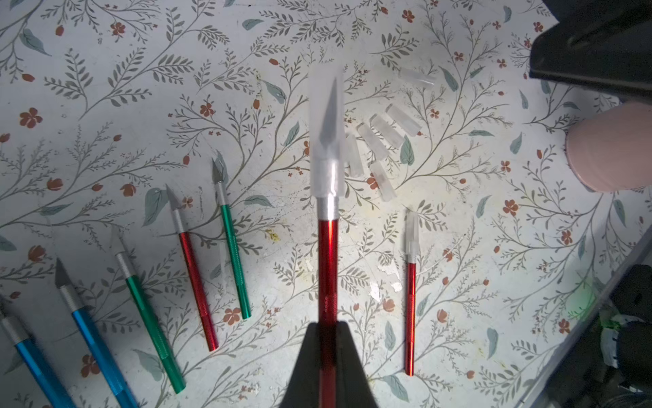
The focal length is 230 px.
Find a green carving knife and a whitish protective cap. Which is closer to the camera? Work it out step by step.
Green carving knife: at (121, 254), depth ~ 18.5 cm
Whitish protective cap: at (377, 169), depth ~ 23.5 cm
Compare the depths: 18.5 < 23.5
Closer to the camera: green carving knife
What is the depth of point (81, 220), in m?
0.190
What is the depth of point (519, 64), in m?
0.301
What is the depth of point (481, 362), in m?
0.226
